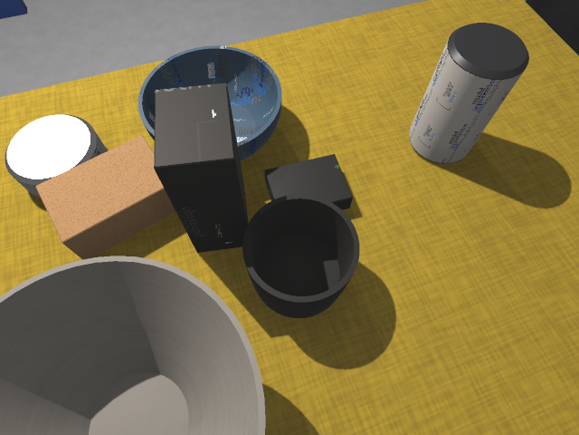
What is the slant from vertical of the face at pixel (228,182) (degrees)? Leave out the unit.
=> 0
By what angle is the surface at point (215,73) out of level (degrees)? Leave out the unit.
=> 63
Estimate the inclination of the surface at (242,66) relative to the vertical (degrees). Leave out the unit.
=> 11
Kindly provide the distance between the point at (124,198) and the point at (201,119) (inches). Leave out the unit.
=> 5
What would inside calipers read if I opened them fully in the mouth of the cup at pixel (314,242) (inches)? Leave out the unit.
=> 3
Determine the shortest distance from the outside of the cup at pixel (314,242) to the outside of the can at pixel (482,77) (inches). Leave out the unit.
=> 5
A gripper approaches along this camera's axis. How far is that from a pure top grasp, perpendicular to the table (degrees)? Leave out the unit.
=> 28
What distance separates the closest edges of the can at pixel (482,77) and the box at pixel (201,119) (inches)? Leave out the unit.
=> 7
